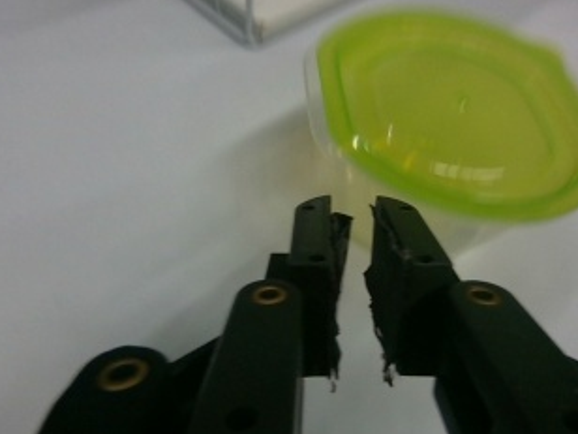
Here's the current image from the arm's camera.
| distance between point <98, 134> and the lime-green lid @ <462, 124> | 0.159 meters |
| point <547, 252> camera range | 0.181 meters |
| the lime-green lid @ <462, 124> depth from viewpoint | 0.136 meters |
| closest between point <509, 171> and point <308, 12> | Point <509, 171> |
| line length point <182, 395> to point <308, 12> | 0.244 meters |
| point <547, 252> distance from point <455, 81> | 0.094 meters |
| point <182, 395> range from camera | 0.064 meters |
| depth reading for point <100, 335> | 0.147 meters |
